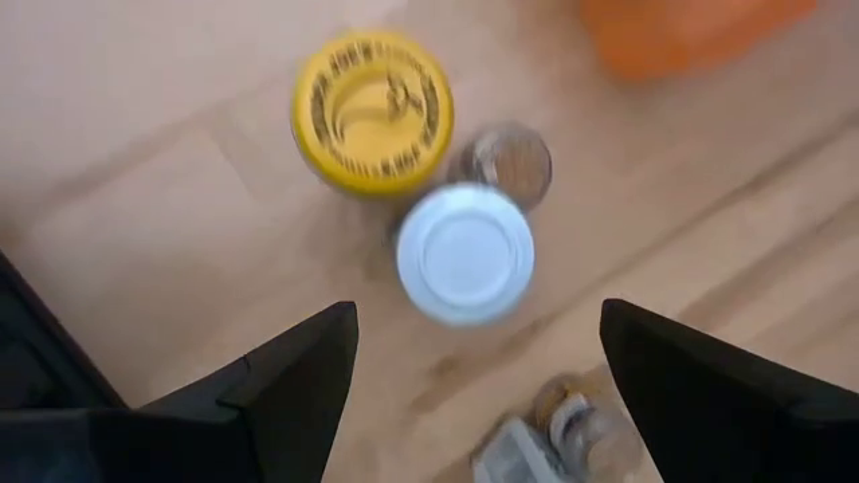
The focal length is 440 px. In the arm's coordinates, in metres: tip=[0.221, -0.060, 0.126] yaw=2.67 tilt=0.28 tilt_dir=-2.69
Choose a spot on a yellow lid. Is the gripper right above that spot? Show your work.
Yellow lid: pixel (373, 99)
Going straight down, the gripper lands at: (450, 295)
Offset right in the picture ≈ -0.022 m
Offset up in the picture ≈ 0.059 m
Picture right, in the arm's axes = (cos(yaw), sin(yaw)) = (cos(2.67), sin(2.67)) = (-0.891, 0.454)
Picture up, in the arm's axes = (-sin(yaw), cos(yaw)) = (-0.454, -0.891)
Move = offset right × picture right + offset up × picture up = -0.022 × (-0.891, 0.454) + 0.059 × (-0.454, -0.891) = (-0.007, -0.063) m
Goal = tip + move = (0.221, -0.060) + (-0.007, -0.063) = (0.214, -0.123) m
Distance to move = √((-0.007)² + (-0.063)²) = 0.063 m
Lined up (within 0.02 m)? 0.063 ≥ 0.02, so no
